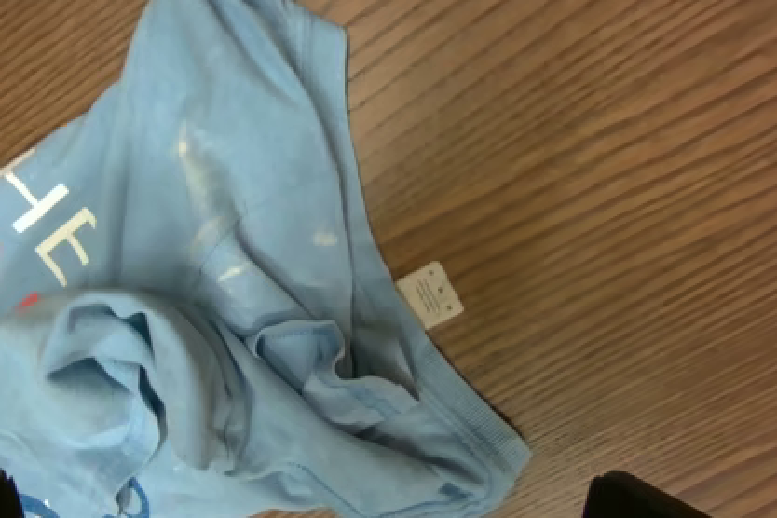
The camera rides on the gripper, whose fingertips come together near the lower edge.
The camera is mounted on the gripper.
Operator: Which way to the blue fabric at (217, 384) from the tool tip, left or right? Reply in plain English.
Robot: To bring the tool in line with the blue fabric at (217, 384), nudge it left.
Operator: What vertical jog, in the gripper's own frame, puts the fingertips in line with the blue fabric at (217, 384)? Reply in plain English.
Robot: For the arm to point straight at the blue fabric at (217, 384), its up/down shift in gripper coordinates is 6.4 centimeters down.
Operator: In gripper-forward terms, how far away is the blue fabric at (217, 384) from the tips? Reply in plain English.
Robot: Ignoring sideways offset, the blue fabric at (217, 384) is ahead of the fingertips along the approach axis by 12.6 centimeters.
